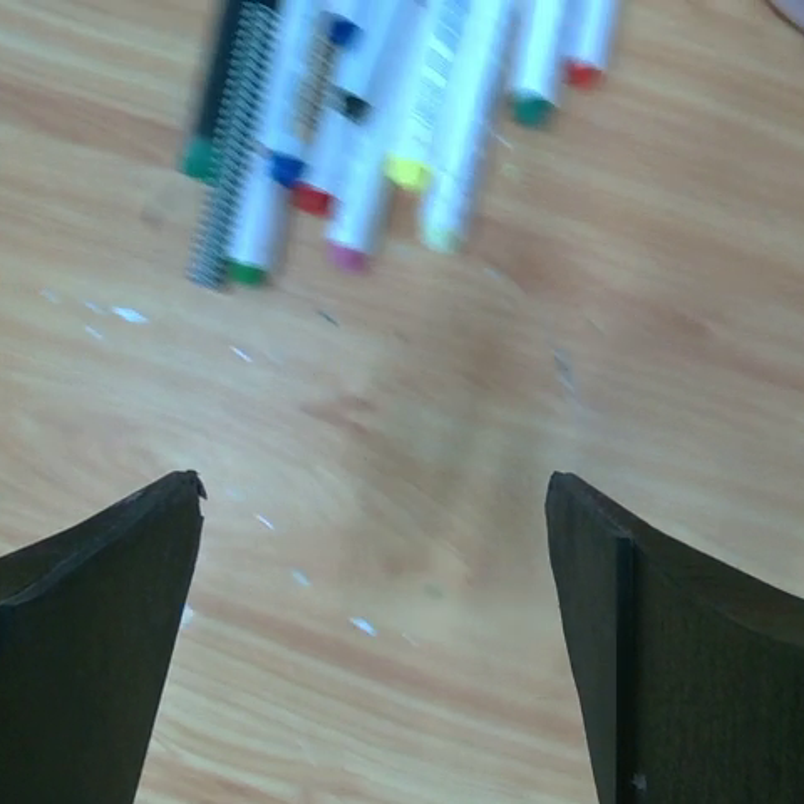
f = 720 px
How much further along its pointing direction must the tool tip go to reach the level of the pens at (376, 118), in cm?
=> 11.2 centimetres.
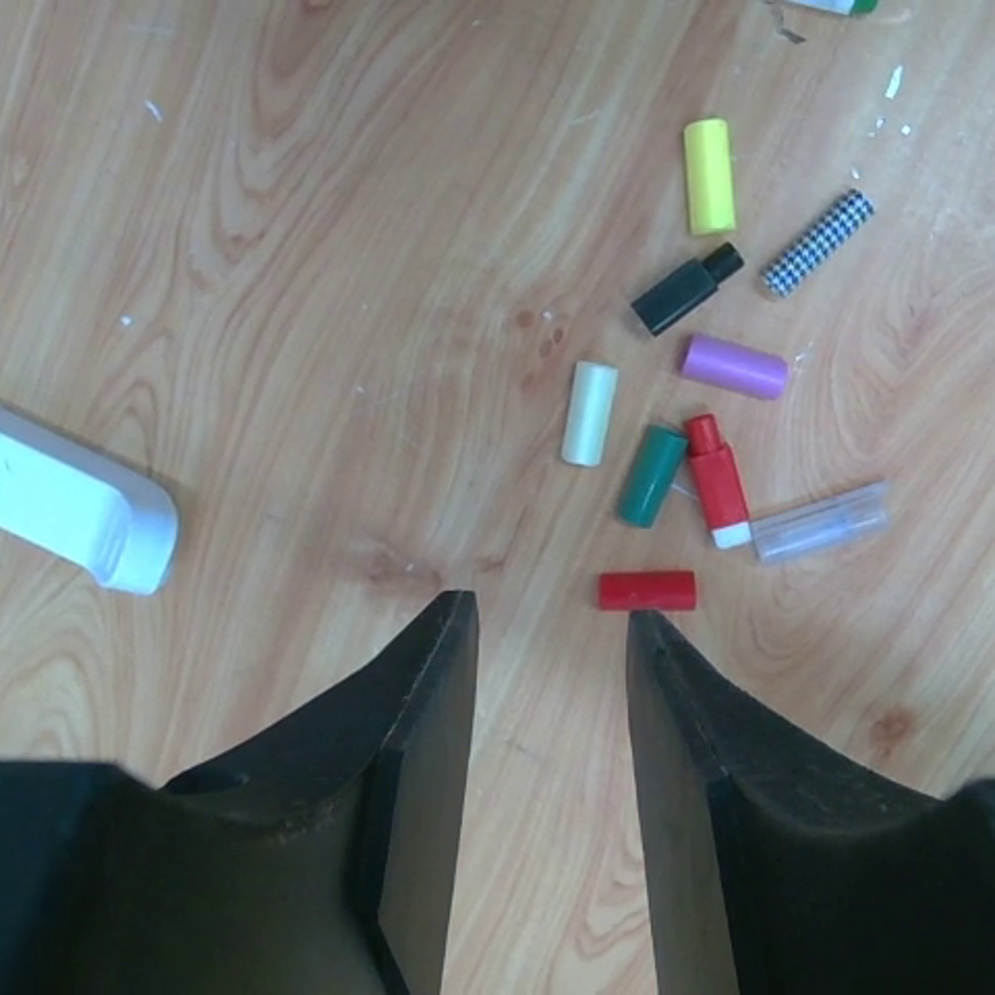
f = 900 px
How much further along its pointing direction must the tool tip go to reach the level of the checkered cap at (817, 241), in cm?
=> 14.2 centimetres.
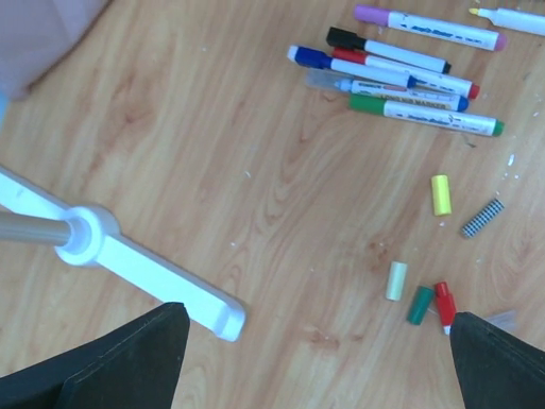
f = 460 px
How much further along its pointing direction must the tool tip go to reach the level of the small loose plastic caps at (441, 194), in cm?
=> 18.7 centimetres.
